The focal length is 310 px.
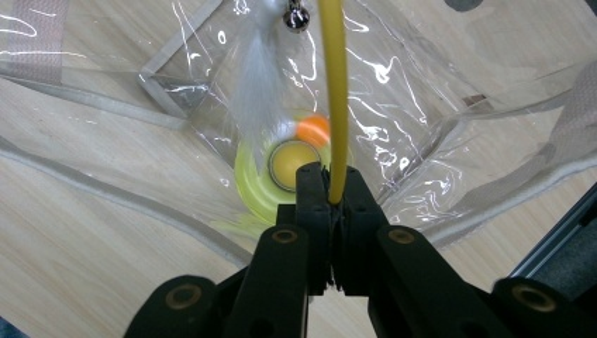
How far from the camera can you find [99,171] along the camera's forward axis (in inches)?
10.58

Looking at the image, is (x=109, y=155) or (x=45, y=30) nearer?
(x=45, y=30)

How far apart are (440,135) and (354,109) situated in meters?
0.089

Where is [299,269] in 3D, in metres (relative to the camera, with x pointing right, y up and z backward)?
(0.000, -0.020, -0.062)

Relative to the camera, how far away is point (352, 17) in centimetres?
28.3

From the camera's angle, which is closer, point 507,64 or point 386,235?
point 386,235

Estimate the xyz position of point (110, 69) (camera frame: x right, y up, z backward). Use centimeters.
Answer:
(-16.2, 8.5, -26.2)

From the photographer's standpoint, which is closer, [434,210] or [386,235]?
[386,235]

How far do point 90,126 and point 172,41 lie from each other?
0.102 m

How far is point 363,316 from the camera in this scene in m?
0.308

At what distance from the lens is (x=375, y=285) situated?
0.074 m

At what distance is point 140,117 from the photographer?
0.228 meters

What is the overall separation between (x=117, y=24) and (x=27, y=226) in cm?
19.2

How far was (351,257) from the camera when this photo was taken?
0.265ft

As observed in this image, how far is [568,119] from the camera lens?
0.469ft

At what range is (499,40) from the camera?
30.2cm

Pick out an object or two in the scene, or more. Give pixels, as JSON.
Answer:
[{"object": "small metal bell", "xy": [296, 19]}, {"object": "thin yellow rod", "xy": [335, 99]}, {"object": "orange ball", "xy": [314, 130]}, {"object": "white feather", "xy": [255, 78]}]

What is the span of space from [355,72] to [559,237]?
46.47 inches
